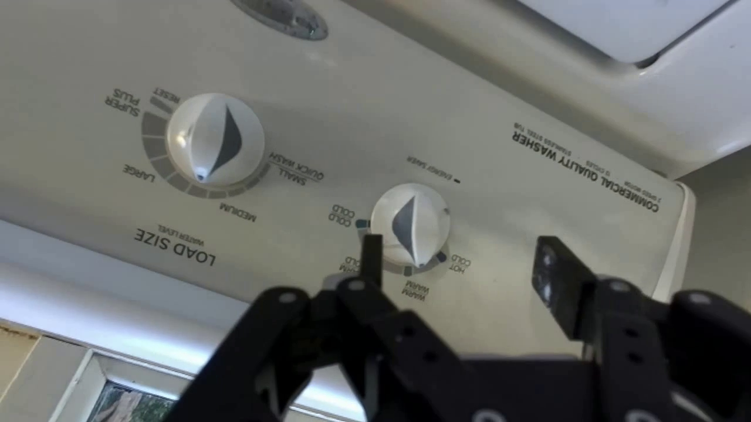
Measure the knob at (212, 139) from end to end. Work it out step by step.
Physical size ≈ 3.9 cm
Edges: (168, 139), (264, 139)
Size in the image = 264 − 168 = 96 px
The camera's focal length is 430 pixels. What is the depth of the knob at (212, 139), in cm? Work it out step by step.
Distance from the camera = focal length × physical size / size in the image = 430 × 3.9 / 96 = 17.5 cm
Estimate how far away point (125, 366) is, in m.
0.38
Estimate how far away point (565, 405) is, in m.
0.08
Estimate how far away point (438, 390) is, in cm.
7.5
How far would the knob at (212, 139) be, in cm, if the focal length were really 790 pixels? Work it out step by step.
Distance from the camera = focal length × physical size / size in the image = 790 × 3.9 / 96 = 32.1 cm
